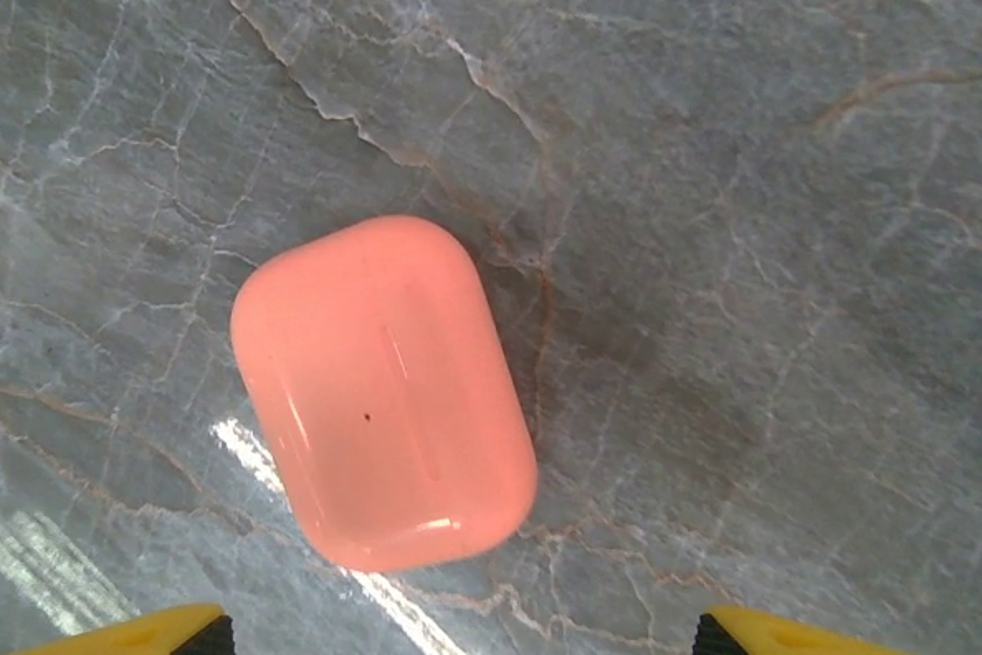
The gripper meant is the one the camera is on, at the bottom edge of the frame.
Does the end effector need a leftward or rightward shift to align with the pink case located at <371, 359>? To line up with the pink case located at <371, 359>, the gripper must shift left.
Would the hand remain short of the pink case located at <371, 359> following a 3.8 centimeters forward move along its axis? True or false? False.
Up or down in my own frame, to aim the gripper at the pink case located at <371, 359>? In the tool frame, pointing straight at the pink case located at <371, 359> requires the gripper to move up.
